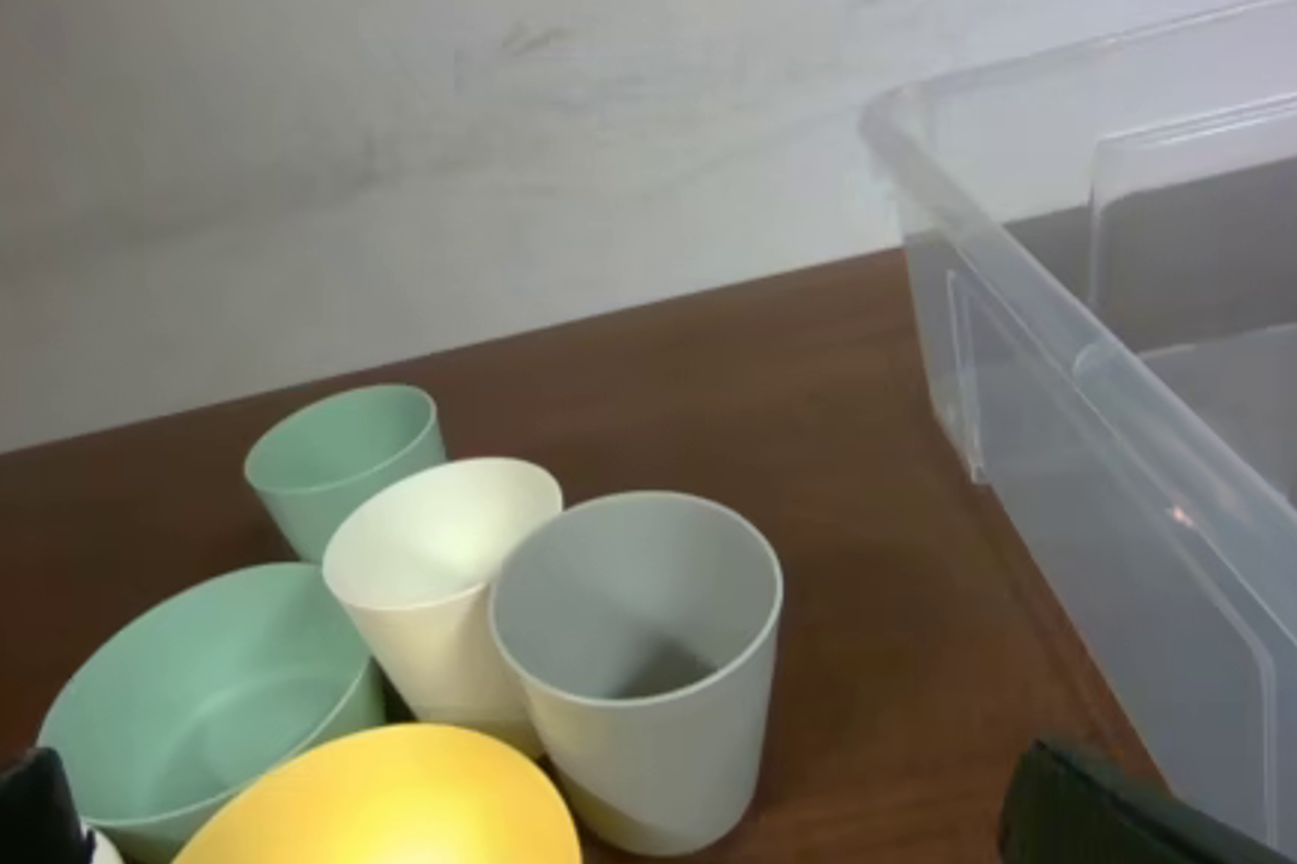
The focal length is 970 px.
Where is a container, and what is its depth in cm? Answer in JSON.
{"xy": [1202, 192], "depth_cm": 40.6}
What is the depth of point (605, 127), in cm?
56.7
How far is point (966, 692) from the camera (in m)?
0.299
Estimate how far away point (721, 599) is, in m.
0.277
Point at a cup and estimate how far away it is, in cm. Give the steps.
Location: (641, 587)
Opposite edges: (636, 494), (636, 850)
Apparent size = 850 - 494 = 356 px
Physical size: about 9.7 cm
Distance = focal length * physical size / apparent size = 970 * 9.7 / 356 = 26.4 cm
